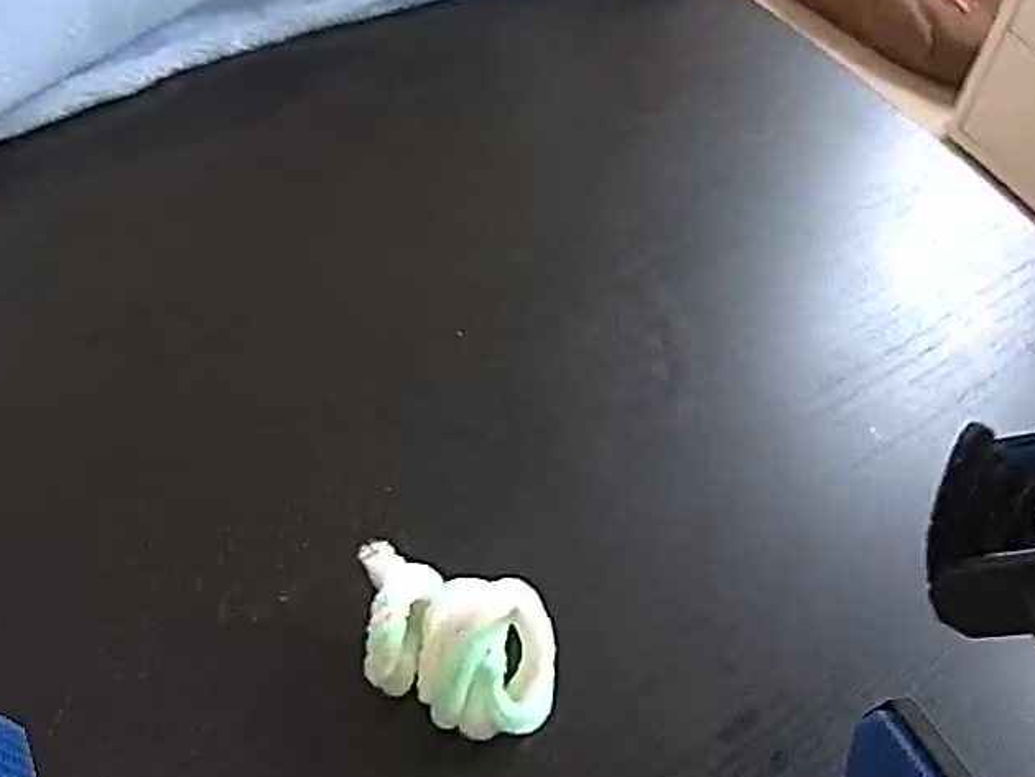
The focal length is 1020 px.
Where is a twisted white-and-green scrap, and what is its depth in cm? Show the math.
Location: (463, 654)
Edge pixels: (363, 623), (555, 676)
Span in pixels = sqrt((555 - 363)**2 + (676 - 623)**2) = 199 px
Actual span ~ 4.4 cm
Distance from the camera = focal length * actual span / span in pixels = 1020 * 4.4 / 199 = 22.6 cm
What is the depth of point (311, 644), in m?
0.234
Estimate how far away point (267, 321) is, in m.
0.291
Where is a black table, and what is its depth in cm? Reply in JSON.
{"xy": [265, 251], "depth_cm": 30.8}
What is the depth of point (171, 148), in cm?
33.4
